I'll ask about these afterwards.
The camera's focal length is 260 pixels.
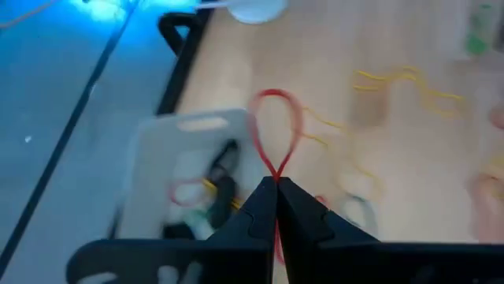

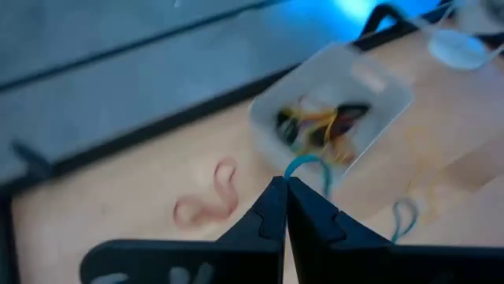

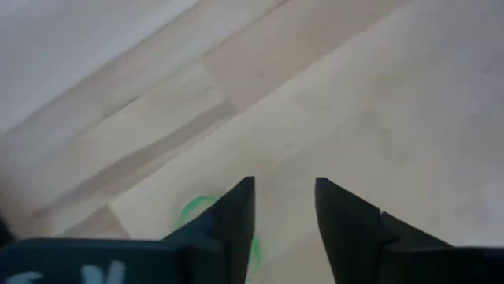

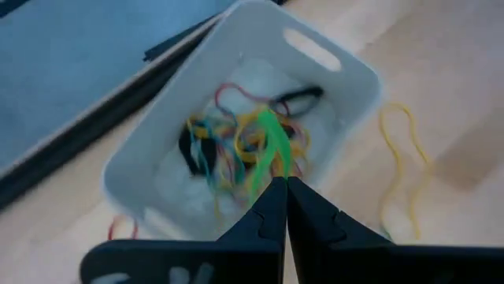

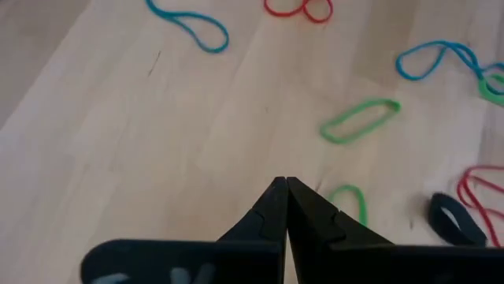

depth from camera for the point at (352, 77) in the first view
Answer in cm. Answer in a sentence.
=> The point at (352, 77) in the first view is at a depth of 34 cm.
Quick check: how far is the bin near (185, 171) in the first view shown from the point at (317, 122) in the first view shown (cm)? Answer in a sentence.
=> Taking depth into account, the bin near (185, 171) in the first view shown and the point at (317, 122) in the first view shown are 18 cm apart.
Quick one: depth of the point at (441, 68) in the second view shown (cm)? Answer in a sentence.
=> The camera sees the point at (441, 68) in the second view shown at a depth of 47 cm.
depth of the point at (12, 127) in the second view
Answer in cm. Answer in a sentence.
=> The distance from the camera to the point at (12, 127) in the second view comes out to 111 cm.
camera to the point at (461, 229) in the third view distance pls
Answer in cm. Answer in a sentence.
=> The point at (461, 229) in the third view appears at a camera distance of 18 cm.
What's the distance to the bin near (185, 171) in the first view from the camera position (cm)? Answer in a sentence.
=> The z-distance from the camera to the bin near (185, 171) in the first view is 34 cm.
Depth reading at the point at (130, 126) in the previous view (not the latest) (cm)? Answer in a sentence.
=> The distance between the lens and the point at (130, 126) in the previous view (not the latest) is 27 cm.
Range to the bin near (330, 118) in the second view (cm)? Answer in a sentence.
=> The camera is separated from the bin near (330, 118) in the second view by 38 cm.
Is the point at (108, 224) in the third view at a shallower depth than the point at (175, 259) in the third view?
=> no
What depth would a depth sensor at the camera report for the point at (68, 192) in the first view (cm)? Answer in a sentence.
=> The point at (68, 192) in the first view appears at a camera distance of 107 cm.
